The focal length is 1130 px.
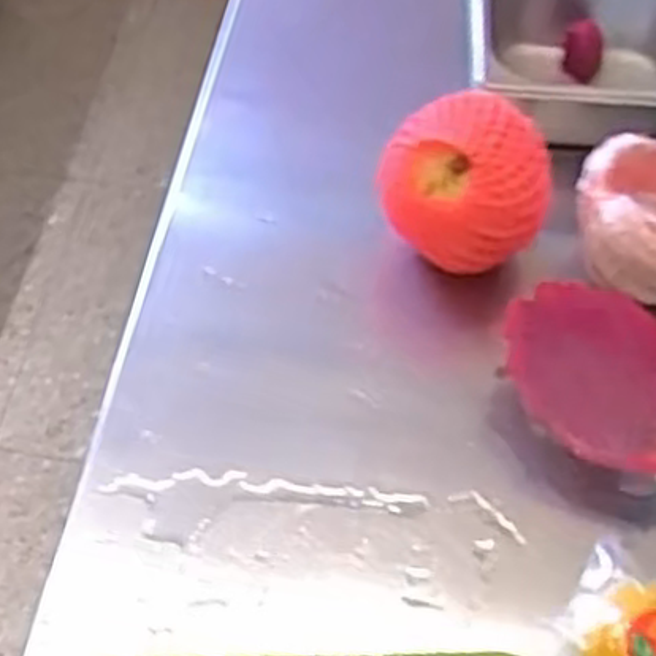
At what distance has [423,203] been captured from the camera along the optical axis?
26.64 inches

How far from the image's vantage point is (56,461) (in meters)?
1.540

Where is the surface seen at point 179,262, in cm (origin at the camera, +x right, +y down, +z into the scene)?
(-9.7, -4.2, 74.0)

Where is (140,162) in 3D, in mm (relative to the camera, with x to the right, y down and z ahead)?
(-292, -253, 1777)

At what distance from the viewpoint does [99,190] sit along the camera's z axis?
180.1 cm

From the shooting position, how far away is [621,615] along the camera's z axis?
1.734ft

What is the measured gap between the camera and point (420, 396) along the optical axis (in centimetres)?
67.8

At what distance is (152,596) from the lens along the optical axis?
0.588m

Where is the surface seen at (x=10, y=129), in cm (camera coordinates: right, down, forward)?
(-52.5, -32.5, 188.6)

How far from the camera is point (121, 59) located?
1914 mm

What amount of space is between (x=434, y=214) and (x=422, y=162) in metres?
0.034

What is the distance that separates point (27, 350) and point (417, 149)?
1091mm

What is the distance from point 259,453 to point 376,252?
6.60 inches

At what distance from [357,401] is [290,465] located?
0.060 meters

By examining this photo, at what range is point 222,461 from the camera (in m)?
0.640

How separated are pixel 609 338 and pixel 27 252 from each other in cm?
129.7

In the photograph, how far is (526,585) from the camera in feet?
1.937
